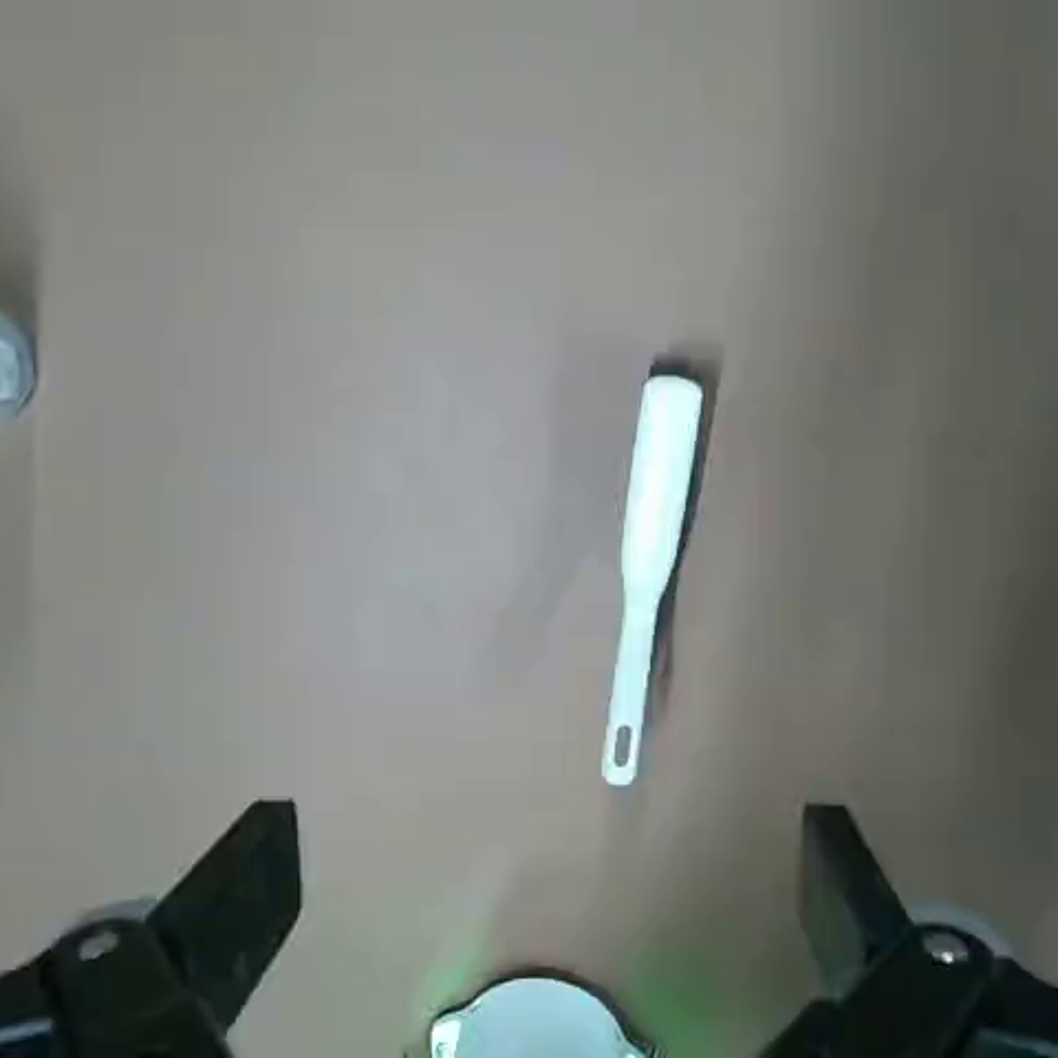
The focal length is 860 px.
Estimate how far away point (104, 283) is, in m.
0.60
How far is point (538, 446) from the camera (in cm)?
61.4
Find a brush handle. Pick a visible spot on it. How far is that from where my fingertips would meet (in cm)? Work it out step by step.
Where the fingertips would meet: at (555, 818), depth ≈ 15.6 cm
Brush handle: at (638, 616), depth ≈ 58.4 cm
Ahead = object depth - fingertip depth = 58.4 - 15.6 = 42.8 cm
Right of the fingertips ≈ 3.3 cm
Down from the fingertips ≈ 0.0 cm
Straight-line distance = √(ahead² + right² + down²) = √(42.8² + 3.3² + 0.0²) = 42.9 cm
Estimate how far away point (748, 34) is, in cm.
54.5
